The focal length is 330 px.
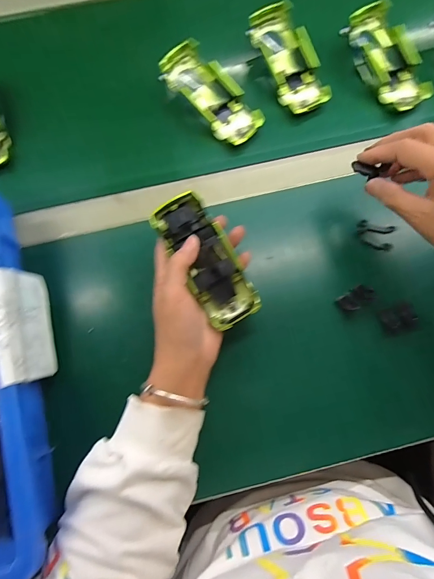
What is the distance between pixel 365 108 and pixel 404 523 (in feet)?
1.48

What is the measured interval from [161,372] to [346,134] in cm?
38.6

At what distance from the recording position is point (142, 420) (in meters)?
0.27

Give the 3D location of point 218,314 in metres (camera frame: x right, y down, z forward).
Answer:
(0.001, 0.025, 0.328)

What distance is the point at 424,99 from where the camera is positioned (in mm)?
411

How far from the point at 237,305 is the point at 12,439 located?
0.724 feet

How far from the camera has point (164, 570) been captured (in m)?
0.26

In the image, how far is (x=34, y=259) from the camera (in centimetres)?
35.8

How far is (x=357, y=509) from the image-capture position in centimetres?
29.6

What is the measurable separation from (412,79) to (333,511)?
50.5 cm

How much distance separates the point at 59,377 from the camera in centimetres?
32.5

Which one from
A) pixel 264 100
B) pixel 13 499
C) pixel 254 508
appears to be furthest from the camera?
pixel 264 100

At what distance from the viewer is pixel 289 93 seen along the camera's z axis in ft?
1.40

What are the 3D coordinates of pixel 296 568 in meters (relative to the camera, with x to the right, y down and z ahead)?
(0.053, 0.187, 0.219)

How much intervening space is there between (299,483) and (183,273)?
10.51 inches

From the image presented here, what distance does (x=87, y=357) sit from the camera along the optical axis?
0.34 meters

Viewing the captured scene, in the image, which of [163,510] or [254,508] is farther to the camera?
[254,508]

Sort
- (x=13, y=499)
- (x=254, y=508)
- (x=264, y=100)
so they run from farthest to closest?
(x=264, y=100), (x=254, y=508), (x=13, y=499)

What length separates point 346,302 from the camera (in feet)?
1.15

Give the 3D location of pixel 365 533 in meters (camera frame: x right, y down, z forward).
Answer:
(0.106, 0.175, 0.234)

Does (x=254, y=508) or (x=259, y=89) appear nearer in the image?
(x=254, y=508)

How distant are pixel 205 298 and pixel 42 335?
0.16m
